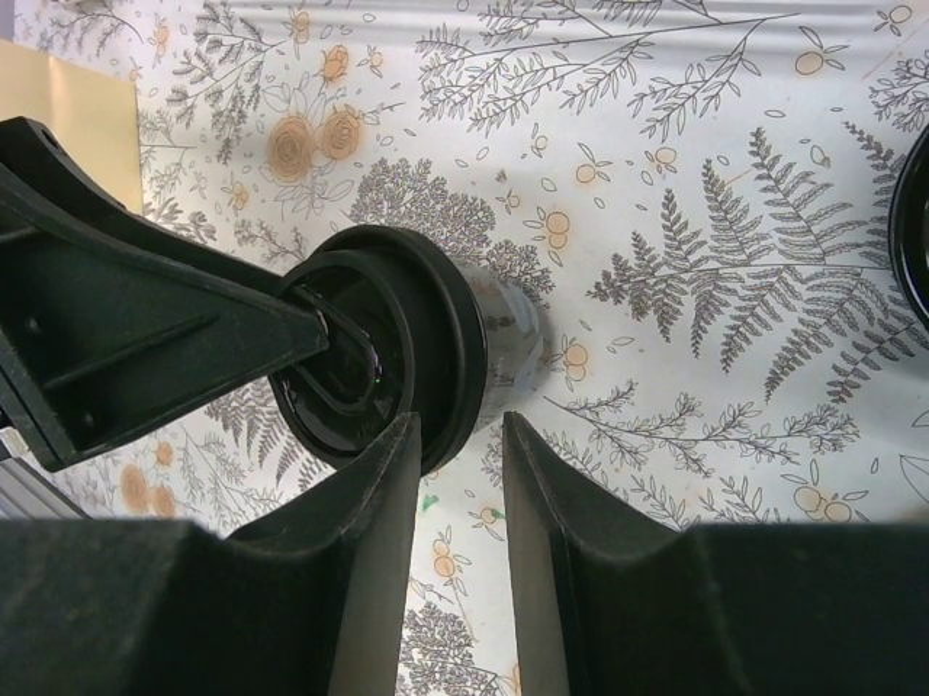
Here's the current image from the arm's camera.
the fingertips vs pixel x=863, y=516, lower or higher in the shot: higher
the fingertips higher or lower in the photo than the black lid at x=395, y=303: lower
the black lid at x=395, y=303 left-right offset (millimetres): left: 19
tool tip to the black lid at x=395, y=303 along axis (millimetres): 38
